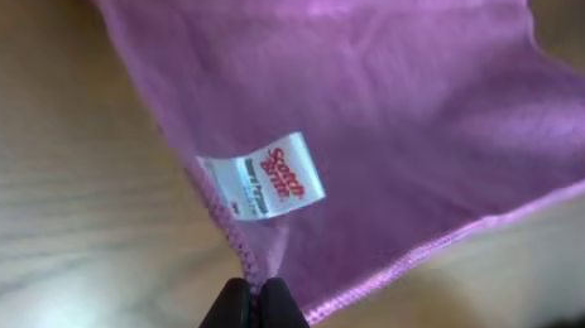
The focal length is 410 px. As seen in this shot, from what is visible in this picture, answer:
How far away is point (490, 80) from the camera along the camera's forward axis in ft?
0.90

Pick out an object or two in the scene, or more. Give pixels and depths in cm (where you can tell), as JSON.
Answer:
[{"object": "pinched cloth", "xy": [375, 77], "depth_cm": 24.2}, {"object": "white tag", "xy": [262, 173]}]

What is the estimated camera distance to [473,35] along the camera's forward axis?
0.28 meters

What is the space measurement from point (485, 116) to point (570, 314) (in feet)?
1.02

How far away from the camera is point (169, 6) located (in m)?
0.18

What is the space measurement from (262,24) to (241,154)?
6.9 centimetres

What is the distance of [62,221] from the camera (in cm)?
18.0

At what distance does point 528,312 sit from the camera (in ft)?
1.34

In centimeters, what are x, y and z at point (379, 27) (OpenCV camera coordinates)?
(5.0, -8.1, 24.4)

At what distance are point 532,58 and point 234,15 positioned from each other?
0.21 metres

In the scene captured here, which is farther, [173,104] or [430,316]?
[430,316]

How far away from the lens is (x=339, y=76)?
0.759 ft

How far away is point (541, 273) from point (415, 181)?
0.823ft

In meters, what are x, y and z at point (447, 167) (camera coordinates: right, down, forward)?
(0.090, 0.002, 0.250)

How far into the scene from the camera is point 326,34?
0.745 feet

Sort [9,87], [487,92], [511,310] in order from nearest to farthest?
[9,87] → [487,92] → [511,310]

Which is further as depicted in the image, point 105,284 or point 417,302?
point 417,302

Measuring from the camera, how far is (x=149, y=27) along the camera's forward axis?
0.583 feet
